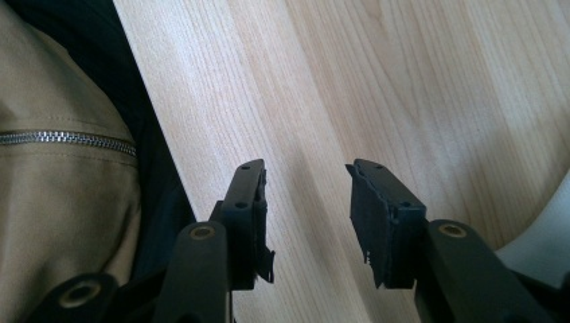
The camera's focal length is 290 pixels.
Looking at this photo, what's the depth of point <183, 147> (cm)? 15.1
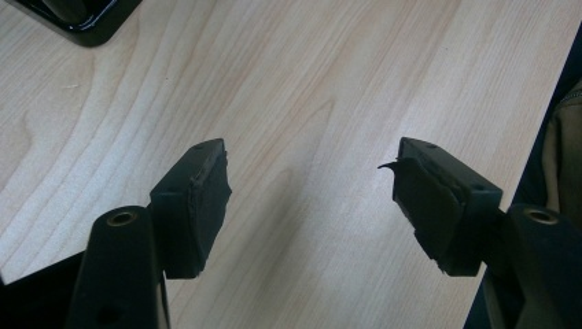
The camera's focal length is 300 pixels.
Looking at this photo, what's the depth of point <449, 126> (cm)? 18.3
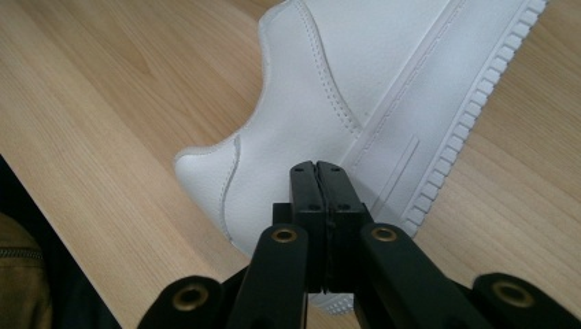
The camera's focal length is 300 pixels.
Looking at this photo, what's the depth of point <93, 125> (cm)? 22.4
